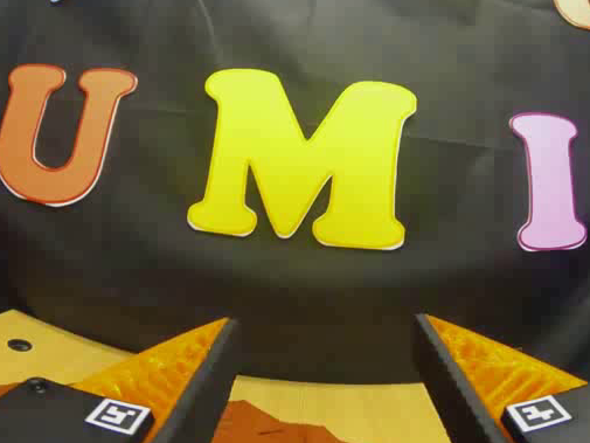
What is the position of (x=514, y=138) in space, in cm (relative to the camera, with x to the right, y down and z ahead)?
(31.7, -12.5, 46.0)

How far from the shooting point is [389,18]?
0.43 meters

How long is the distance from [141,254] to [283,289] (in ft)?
0.71

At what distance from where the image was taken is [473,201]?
47.9cm

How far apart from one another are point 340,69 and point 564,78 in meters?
0.36

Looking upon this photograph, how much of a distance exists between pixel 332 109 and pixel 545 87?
1.097 feet

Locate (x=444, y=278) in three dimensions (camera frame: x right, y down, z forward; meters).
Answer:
(0.209, 0.099, 0.500)

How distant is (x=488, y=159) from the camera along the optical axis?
46.7 centimetres

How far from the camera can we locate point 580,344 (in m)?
0.53

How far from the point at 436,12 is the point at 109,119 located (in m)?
0.52

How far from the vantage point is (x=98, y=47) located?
1.515ft

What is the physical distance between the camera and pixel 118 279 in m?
0.55

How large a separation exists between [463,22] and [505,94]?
13.6 centimetres

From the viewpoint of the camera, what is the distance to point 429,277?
0.50m

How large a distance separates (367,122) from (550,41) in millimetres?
346

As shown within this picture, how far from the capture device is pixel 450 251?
0.49 metres

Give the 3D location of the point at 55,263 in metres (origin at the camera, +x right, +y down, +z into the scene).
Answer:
(-0.412, 0.102, 0.550)

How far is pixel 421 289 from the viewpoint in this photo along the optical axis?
1.661ft
